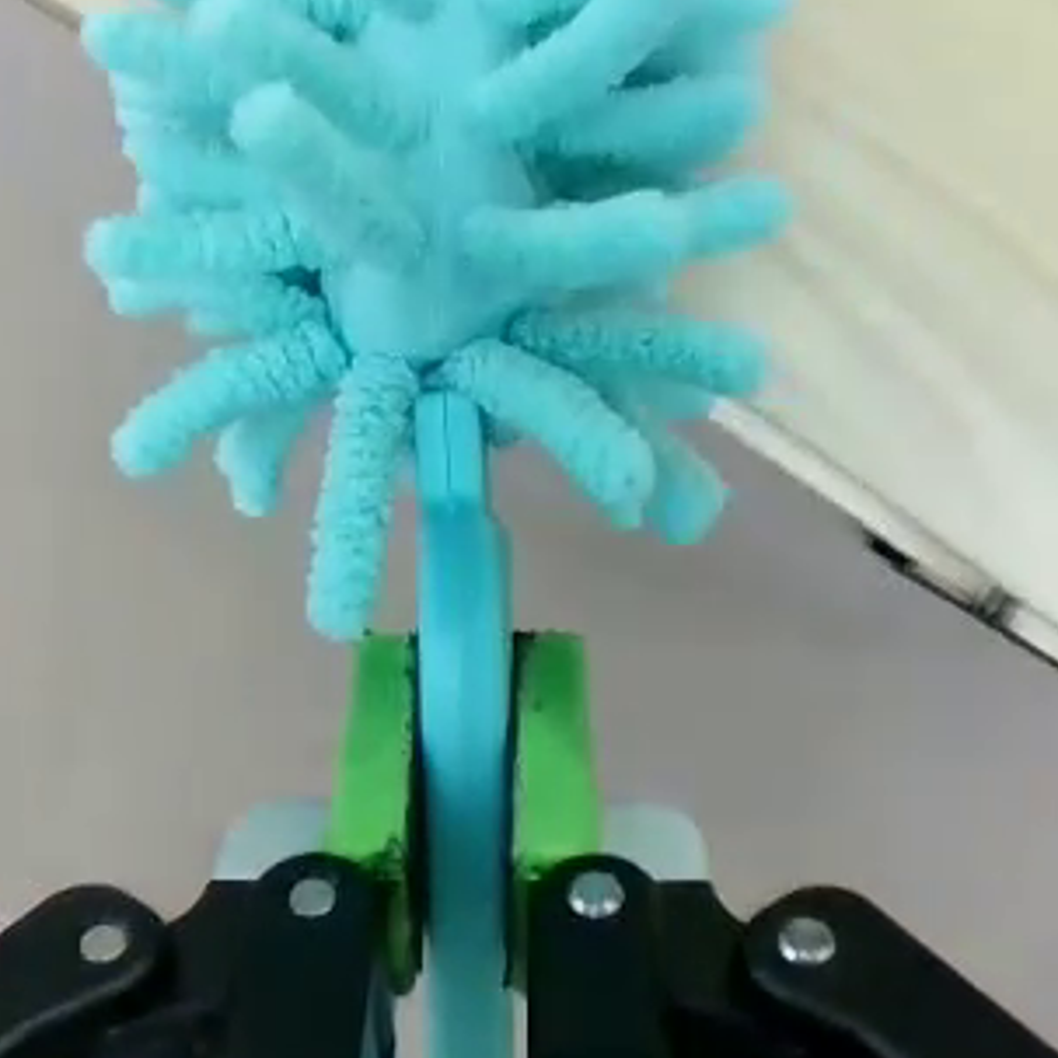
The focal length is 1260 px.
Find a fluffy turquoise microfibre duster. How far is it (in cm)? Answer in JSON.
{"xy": [434, 103], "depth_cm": 11.5}
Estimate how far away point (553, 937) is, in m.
0.10
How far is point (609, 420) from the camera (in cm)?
11.7
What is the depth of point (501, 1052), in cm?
12.1
